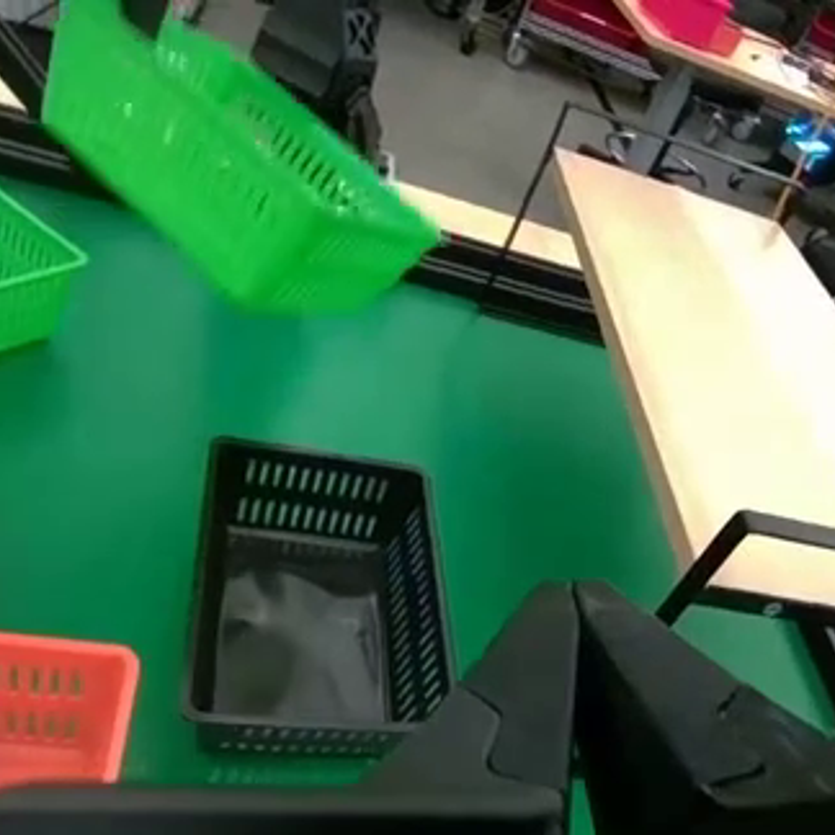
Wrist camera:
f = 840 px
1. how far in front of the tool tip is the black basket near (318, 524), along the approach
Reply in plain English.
Measured along the approach axis, the fingertips are short of the black basket near (318, 524) by 30.7 cm.
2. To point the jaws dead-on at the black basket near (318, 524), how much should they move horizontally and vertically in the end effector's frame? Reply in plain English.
In the gripper's own frame, pointing the fingers straight at the black basket near (318, 524) calls for a shift of 10.0 cm to the left and 12.5 cm down.
